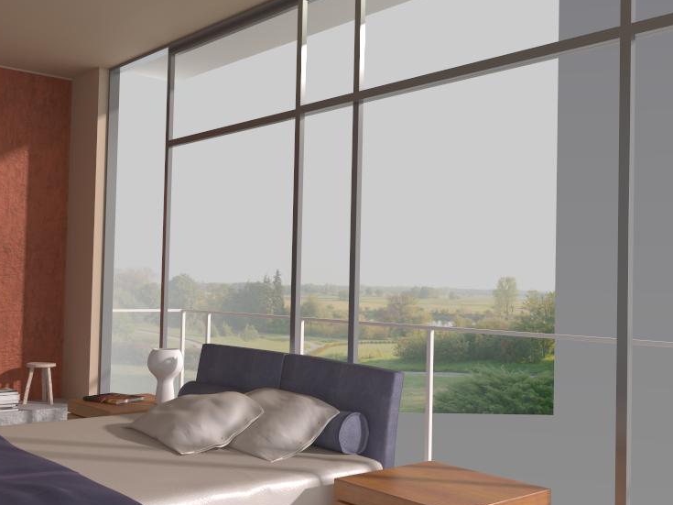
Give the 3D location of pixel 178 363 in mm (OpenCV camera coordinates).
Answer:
(-981, 687, 5051)

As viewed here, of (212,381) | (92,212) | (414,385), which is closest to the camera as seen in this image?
(212,381)

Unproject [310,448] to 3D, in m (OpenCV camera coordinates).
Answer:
(-0.12, 0.91, 3.75)

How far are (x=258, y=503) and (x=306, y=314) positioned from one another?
2080 centimetres

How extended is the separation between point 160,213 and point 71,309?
55.7 feet

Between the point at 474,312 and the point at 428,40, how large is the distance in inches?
322

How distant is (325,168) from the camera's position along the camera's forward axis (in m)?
24.0

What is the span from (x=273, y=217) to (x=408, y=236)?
4039 millimetres

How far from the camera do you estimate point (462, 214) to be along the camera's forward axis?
78.9ft

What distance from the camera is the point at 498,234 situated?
78.8 feet

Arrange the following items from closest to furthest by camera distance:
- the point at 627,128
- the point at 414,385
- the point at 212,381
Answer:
the point at 627,128 < the point at 212,381 < the point at 414,385

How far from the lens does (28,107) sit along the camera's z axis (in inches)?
284

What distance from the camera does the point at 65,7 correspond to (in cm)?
553

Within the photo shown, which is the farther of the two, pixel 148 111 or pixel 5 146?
pixel 148 111

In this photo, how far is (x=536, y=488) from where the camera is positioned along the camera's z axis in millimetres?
3076

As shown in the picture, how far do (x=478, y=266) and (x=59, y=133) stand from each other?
58.9 ft

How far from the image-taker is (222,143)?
78.8 feet

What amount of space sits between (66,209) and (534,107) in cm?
1916

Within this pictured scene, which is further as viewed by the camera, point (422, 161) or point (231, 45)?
point (422, 161)

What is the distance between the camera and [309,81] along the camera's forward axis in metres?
24.1

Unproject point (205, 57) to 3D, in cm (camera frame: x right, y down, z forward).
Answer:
(-106, -159, 665)

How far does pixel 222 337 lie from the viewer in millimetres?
23797

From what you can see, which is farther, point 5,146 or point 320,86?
point 320,86
